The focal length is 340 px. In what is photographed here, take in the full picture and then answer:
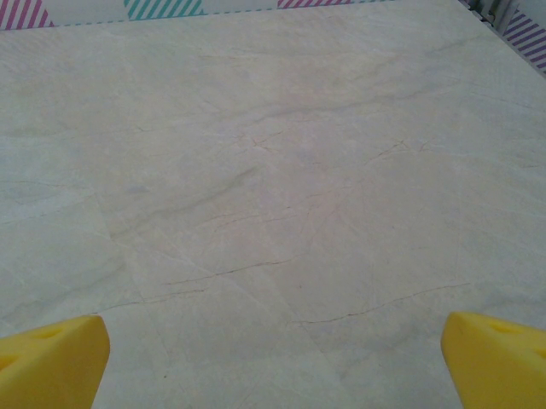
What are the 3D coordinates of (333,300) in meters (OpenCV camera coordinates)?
(0.031, 0.045, 0.160)

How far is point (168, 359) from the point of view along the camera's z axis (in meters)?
0.14

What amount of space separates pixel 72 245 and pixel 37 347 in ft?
0.42

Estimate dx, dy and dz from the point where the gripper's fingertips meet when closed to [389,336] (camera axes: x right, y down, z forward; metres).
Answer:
(0.052, 0.023, 0.055)

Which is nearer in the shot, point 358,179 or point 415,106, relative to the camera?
point 358,179

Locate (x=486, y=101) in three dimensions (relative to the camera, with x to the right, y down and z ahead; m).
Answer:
(0.166, -0.079, 0.254)

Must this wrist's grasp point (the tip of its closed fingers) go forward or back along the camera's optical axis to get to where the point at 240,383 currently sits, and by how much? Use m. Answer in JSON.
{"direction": "forward", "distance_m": 0.046}

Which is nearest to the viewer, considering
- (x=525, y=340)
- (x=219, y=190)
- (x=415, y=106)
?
(x=525, y=340)

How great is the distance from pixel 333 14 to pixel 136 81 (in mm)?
221

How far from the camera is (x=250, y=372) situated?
0.463ft

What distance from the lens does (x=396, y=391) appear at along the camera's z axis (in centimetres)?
13.5

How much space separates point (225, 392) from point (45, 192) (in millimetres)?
166

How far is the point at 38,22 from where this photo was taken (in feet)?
1.26

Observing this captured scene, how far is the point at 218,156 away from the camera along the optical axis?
225 mm

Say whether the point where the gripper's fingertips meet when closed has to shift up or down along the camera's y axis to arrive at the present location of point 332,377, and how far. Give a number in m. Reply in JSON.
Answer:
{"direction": "down", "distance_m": 0.037}

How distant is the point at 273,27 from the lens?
1.125 feet

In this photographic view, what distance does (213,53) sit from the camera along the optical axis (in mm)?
313

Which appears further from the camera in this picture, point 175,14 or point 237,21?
point 175,14

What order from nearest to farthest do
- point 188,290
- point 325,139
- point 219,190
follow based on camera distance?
point 188,290
point 219,190
point 325,139

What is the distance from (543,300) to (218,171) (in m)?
0.18

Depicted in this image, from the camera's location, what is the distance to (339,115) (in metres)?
0.25

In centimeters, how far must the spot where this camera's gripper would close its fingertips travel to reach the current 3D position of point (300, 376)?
6.0

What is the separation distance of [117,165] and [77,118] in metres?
0.07

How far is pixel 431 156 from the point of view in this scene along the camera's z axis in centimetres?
21.8

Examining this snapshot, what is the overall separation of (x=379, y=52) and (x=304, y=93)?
9.6cm

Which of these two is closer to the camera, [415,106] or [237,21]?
[415,106]

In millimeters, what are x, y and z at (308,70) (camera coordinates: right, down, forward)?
(34, -117, 289)
